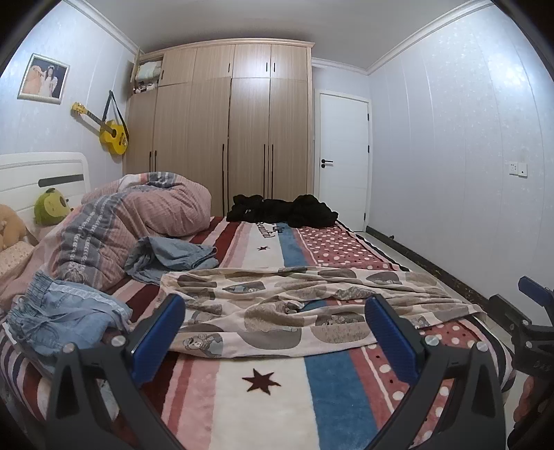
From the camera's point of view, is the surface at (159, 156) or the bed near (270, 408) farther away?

the surface at (159, 156)

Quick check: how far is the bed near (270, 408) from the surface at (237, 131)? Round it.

about 2.2m

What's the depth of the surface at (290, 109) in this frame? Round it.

about 1.9m

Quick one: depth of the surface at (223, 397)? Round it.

about 0.2m

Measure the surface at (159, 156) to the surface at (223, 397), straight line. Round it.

about 2.3m

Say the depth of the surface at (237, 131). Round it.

about 2.0m

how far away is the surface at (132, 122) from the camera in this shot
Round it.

about 1.8m

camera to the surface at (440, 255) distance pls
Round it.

about 1.5m

